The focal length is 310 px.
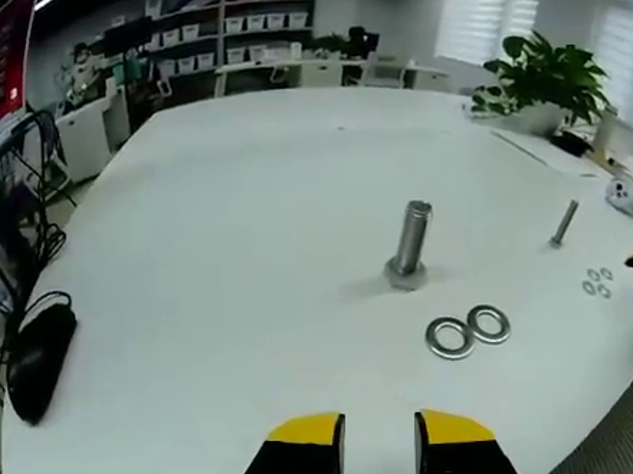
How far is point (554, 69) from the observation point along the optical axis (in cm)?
62.2

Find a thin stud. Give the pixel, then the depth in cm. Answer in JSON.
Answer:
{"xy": [566, 223], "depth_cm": 25.4}

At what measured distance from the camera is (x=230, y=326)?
206 millimetres

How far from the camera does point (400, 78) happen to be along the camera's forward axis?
2872 millimetres

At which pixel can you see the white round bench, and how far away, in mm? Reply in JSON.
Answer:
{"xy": [228, 246], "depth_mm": 282}

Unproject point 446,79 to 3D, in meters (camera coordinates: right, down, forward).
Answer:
(1.326, -1.806, 2.837)

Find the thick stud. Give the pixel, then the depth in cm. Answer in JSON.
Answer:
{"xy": [409, 246], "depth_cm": 21.2}

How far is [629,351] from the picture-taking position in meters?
0.147

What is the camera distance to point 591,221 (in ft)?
1.070

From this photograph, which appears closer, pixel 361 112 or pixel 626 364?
pixel 626 364

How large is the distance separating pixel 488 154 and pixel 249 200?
450mm

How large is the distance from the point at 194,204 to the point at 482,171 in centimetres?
42.4

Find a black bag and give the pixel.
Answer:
(41, 355)

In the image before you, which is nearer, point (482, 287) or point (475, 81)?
point (482, 287)

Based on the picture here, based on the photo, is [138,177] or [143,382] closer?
[143,382]

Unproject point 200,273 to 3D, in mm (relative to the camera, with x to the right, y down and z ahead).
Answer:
(-102, 29, 253)

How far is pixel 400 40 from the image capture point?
3.665m

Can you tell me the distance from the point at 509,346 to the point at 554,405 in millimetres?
57

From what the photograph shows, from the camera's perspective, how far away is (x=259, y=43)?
14.456 ft

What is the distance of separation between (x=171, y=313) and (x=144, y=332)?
28mm

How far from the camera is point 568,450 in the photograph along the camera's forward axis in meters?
0.102
